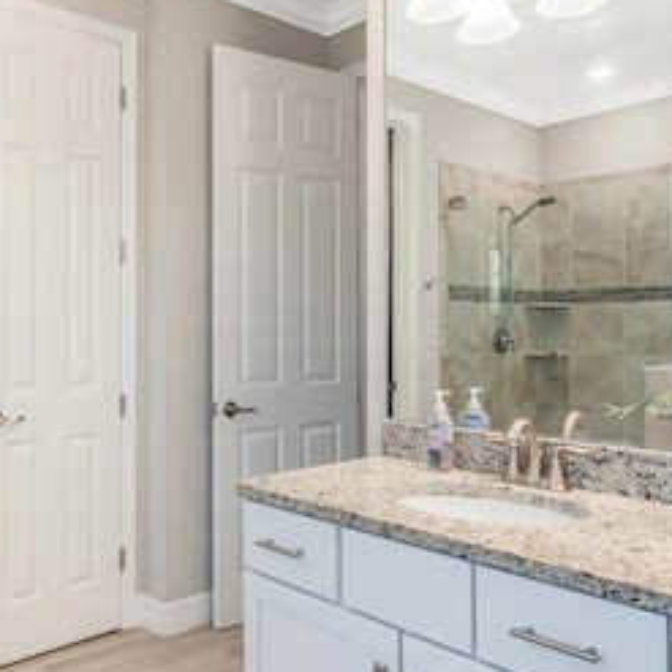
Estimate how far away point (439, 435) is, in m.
1.899
